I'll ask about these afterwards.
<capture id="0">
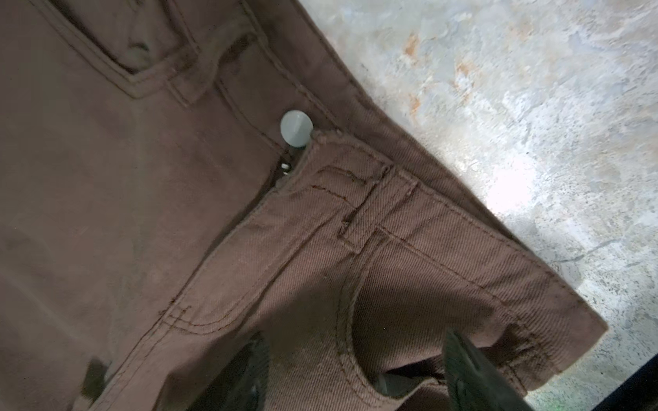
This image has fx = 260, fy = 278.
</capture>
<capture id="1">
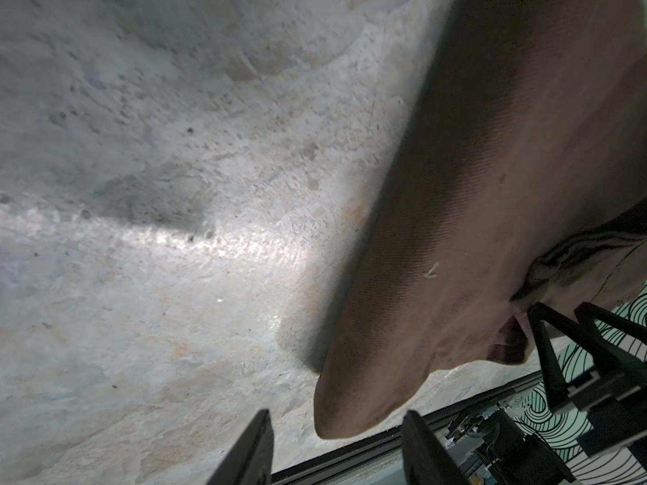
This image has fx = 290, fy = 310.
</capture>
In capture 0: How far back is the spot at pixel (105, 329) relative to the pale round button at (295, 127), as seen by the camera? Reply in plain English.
How much farther the spot at pixel (105, 329) is than the pale round button at (295, 127) from the camera: 6.9cm.

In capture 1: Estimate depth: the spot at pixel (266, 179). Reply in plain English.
The camera's distance to the spot at pixel (266, 179) comes out to 11.5cm.

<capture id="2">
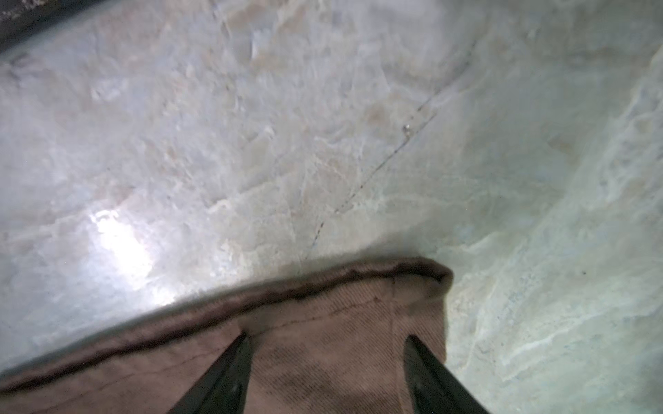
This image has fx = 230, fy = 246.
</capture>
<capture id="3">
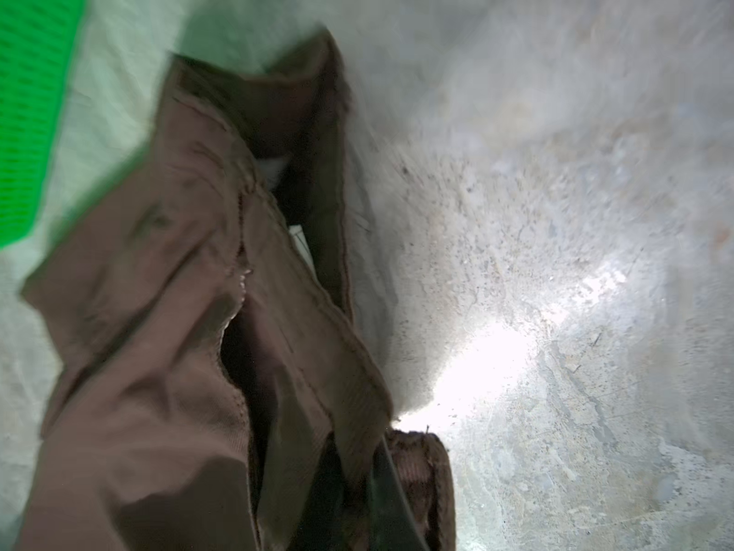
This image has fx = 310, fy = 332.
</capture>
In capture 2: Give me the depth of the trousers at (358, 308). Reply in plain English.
The depth of the trousers at (358, 308) is 10.2cm.

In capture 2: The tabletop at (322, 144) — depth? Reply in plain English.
Seen from the camera, the tabletop at (322, 144) lies at a depth of 8.2cm.

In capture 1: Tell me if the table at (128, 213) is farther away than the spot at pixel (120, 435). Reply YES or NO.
NO.

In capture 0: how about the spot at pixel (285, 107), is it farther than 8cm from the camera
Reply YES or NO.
YES.

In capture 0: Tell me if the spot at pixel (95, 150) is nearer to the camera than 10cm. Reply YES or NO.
NO.

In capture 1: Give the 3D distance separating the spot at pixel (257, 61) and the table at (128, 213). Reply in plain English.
The distance separating the spot at pixel (257, 61) and the table at (128, 213) is roughly 6.1cm.

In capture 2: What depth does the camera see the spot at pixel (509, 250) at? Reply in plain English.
The spot at pixel (509, 250) has a depth from the camera of 10.9cm.

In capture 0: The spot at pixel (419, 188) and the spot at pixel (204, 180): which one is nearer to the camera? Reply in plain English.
When the spot at pixel (419, 188) and the spot at pixel (204, 180) are compared by distance to the camera, the closer is the spot at pixel (419, 188).

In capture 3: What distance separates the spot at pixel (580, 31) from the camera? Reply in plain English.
The camera sees the spot at pixel (580, 31) at a depth of 12.7cm.

